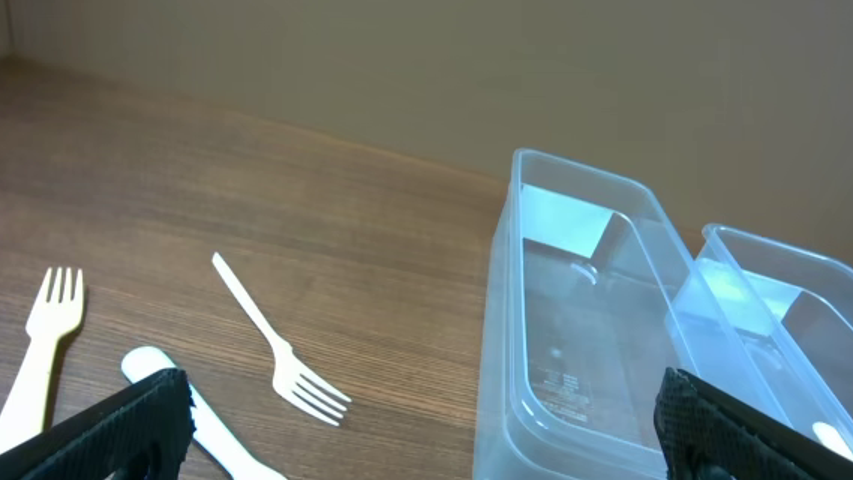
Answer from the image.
Between the white fork at <279, 351> and the image centre, which has the larger pixel x-coordinate, the centre or the object? -> the centre
Scanning the photo from its right edge to its left, does the centre come before or after the white fork at <279, 351>? -> before
In an upside-down mirrored copy of this picture, flipped only top to bottom, which half holds the yellow fork at <33, 362>: left or right? -> left
